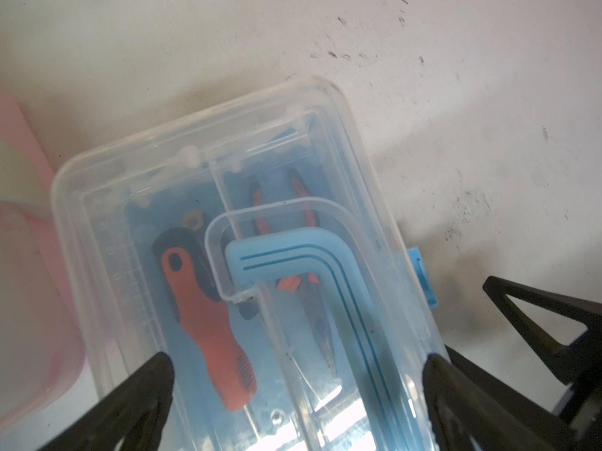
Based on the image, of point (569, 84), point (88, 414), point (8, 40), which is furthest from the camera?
point (569, 84)

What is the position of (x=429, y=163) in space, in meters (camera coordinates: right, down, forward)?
(0.127, -0.057, 0.250)

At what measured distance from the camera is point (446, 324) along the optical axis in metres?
0.232

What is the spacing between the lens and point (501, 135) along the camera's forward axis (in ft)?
0.846

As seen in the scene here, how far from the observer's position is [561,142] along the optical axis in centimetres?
26.1

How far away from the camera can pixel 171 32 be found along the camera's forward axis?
0.250 meters

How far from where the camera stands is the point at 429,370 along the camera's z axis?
0.093 metres

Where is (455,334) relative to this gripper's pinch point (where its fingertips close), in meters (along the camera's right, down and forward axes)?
(0.141, 0.043, 0.136)

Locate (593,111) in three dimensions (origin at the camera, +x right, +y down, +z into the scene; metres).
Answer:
(0.308, -0.113, 0.268)

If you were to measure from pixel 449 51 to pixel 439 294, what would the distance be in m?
0.235

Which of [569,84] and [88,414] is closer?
[88,414]

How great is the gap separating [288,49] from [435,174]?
188mm

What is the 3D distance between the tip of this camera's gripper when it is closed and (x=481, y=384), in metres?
0.140

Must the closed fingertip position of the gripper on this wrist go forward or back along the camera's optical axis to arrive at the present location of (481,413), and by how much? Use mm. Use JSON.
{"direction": "back", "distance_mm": 28}

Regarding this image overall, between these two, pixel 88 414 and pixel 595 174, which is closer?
pixel 88 414

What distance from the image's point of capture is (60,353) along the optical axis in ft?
0.487

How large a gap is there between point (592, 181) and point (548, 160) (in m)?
0.049

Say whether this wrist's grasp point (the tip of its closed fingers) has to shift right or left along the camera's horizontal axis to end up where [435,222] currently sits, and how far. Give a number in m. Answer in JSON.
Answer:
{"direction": "right", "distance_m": 0.129}

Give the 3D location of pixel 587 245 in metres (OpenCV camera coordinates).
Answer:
(0.281, 0.019, 0.249)

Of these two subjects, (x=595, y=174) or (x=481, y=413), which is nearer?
(x=481, y=413)

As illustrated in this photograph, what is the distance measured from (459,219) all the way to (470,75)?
0.145 metres

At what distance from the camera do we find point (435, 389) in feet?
0.288

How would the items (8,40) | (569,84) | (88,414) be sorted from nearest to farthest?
(88,414) < (8,40) < (569,84)

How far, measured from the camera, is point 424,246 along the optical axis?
0.239m

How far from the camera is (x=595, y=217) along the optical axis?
253 mm

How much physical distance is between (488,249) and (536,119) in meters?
0.141

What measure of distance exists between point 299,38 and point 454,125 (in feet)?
0.583
